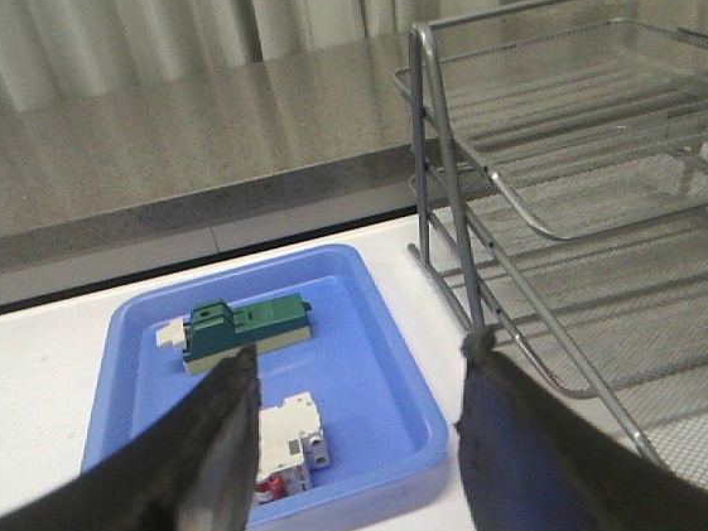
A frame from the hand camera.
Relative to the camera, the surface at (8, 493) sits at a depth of 49.3 centimetres.
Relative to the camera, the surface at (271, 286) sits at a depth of 67.0 centimetres.
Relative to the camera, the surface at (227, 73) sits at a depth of 118.8 centimetres.
